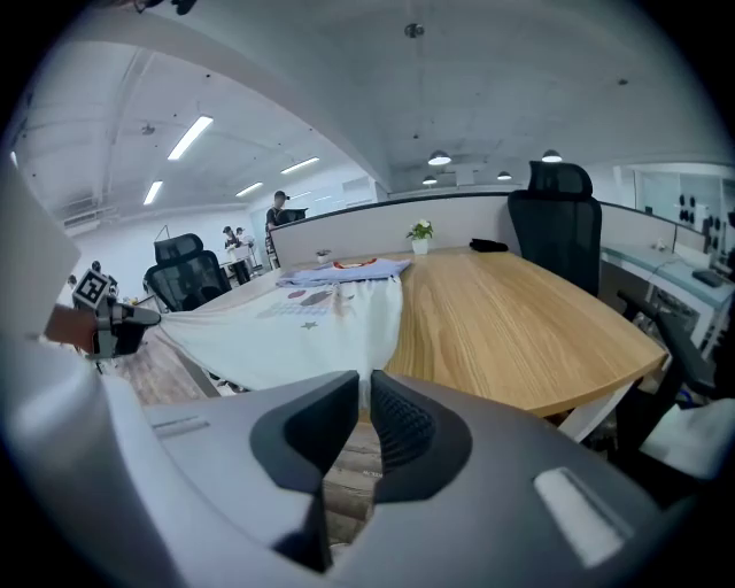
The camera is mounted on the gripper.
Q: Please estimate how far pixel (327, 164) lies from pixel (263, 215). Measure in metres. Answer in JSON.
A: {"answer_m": 2.91}
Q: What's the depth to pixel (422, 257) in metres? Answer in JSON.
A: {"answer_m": 0.68}
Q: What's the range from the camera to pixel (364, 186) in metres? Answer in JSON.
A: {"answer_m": 4.79}
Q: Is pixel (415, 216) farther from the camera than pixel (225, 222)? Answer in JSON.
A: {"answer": false}
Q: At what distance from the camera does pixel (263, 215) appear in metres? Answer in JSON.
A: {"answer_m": 5.45}
